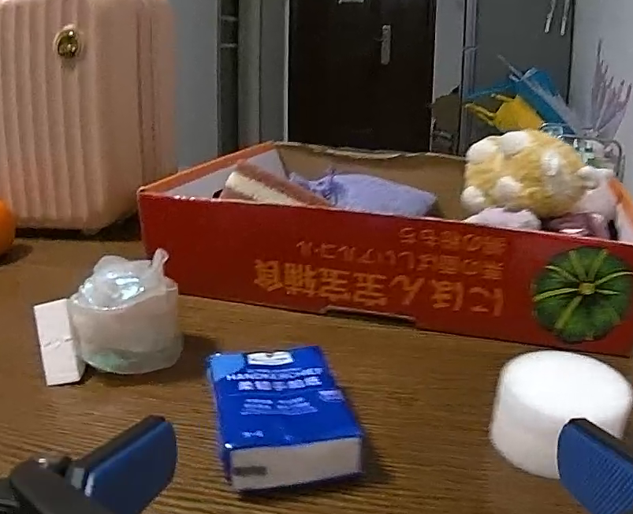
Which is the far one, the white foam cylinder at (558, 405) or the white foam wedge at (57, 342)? white foam wedge
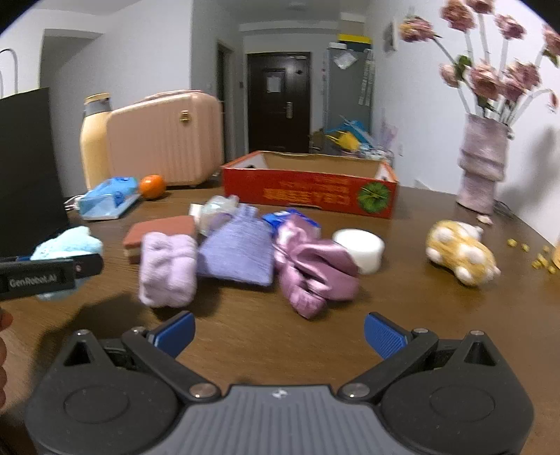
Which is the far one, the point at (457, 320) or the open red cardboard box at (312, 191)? open red cardboard box at (312, 191)
